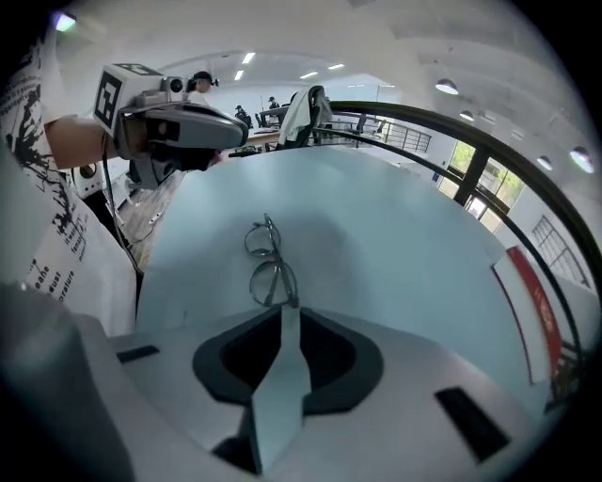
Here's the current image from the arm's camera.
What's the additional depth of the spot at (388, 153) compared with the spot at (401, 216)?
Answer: 357.5 centimeters.
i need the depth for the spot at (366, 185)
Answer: 35.0 centimeters.
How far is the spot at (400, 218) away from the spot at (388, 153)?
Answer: 542.1 centimeters.
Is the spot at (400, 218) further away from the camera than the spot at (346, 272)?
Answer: Yes.
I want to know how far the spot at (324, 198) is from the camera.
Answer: 30.9 centimeters.
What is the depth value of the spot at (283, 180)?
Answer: 38.6 centimeters.
